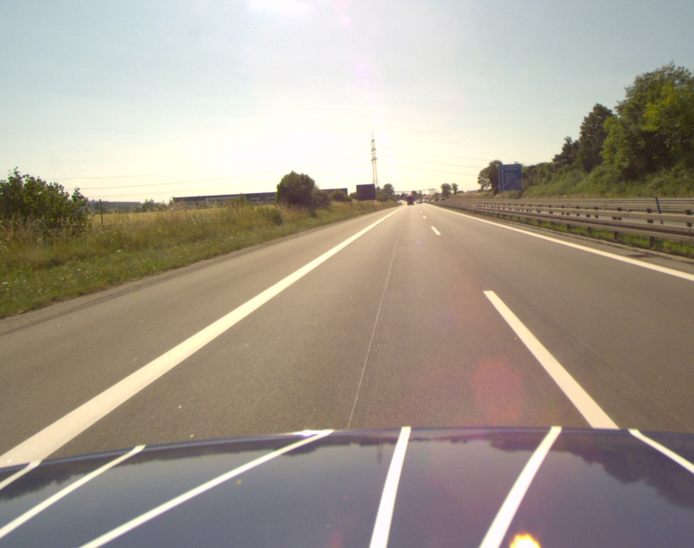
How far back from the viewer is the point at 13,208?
41.4ft

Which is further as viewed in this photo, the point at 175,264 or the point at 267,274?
the point at 175,264

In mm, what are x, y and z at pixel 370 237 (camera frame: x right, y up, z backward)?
(1182, 1651, -19650)

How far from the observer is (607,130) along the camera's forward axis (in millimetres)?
57538

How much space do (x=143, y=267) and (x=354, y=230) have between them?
14319 mm

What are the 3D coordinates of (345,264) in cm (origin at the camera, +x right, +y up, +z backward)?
(6, 30, -1200)

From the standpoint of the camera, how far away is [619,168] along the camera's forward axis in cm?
4671

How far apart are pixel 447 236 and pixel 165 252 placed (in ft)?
34.7

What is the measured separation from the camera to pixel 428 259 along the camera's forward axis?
1210 centimetres

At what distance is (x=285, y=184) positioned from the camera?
129ft

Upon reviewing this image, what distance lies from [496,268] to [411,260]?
2.49 m

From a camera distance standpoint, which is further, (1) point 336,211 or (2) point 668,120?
(1) point 336,211

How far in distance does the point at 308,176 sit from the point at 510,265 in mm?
34109

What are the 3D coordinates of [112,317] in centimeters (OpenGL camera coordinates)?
(-356, -59, -767)

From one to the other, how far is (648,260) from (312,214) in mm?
30599

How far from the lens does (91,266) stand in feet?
41.3

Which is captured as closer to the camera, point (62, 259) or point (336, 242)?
point (62, 259)

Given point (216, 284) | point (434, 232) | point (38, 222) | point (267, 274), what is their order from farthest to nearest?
point (434, 232), point (38, 222), point (267, 274), point (216, 284)

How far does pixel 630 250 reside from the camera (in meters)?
10.9

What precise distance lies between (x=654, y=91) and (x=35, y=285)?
5332 cm

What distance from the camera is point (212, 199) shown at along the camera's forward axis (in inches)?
985

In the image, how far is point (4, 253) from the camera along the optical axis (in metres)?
11.0

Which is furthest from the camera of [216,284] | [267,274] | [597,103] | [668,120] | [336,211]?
[597,103]
